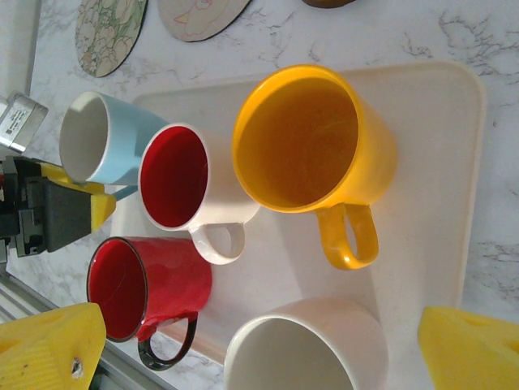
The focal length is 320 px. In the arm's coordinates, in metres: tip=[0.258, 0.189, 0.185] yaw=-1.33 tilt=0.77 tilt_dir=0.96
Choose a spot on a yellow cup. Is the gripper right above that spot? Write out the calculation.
Yellow cup: pixel (314, 149)
Spot straight below the gripper: (387, 270)
Offset right in the image ≈ -0.051 m
Offset up in the image ≈ 0.095 m
Image right, in the arm's axes = (cos(yaw), sin(yaw)) = (cos(-1.33), sin(-1.33)) = (0.238, -0.971)
Image up, in the arm's axes = (-sin(yaw), cos(yaw)) = (0.971, 0.238)
Move = offset right × image right + offset up × image up = -0.051 × (0.238, -0.971) + 0.095 × (0.971, 0.238) = (0.080, 0.072) m
Goal = tip + move = (0.258, 0.189) + (0.080, 0.072) = (0.338, 0.261) m
Length of the move = √(0.080² + 0.072²) = 0.108 m
Lined up (within 0.02 m)? 0.108 ≥ 0.02, so no
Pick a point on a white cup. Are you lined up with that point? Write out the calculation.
White cup: pixel (274, 347)
Spot straight below the gripper: (387, 270)
Offset right in the image ≈ -0.056 m
Offset up in the image ≈ -0.046 m
Image right, in the arm's axes = (cos(yaw), sin(yaw)) = (cos(-1.33), sin(-1.33)) = (0.238, -0.971)
Image up, in the arm's axes = (-sin(yaw), cos(yaw)) = (0.971, 0.238)
Move = offset right × image right + offset up × image up = -0.056 × (0.238, -0.971) + (-0.046) × (0.971, 0.238) = (-0.058, 0.043) m
Goal = tip + move = (0.258, 0.189) + (-0.058, 0.043) = (0.200, 0.232) m
Length of the move = √((-0.058)² + 0.043²) = 0.072 m
Lined up (within 0.02 m)? 0.072 ≥ 0.02, so no
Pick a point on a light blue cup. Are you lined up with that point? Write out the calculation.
Light blue cup: pixel (89, 138)
Spot straight below the gripper: (387, 270)
Offset right in the image ≈ -0.256 m
Offset up in the image ≈ 0.120 m
Image right, in the arm's axes = (cos(yaw), sin(yaw)) = (cos(-1.33), sin(-1.33)) = (0.238, -0.971)
Image up, in the arm's axes = (-sin(yaw), cos(yaw)) = (0.971, 0.238)
Move = offset right × image right + offset up × image up = -0.256 × (0.238, -0.971) + 0.120 × (0.971, 0.238) = (0.056, 0.277) m
Goal = tip + move = (0.258, 0.189) + (0.056, 0.277) = (0.314, 0.466) m
Length of the move = √(0.056² + 0.277²) = 0.283 m
Lined up (within 0.02 m)? 0.283 ≥ 0.02, so no
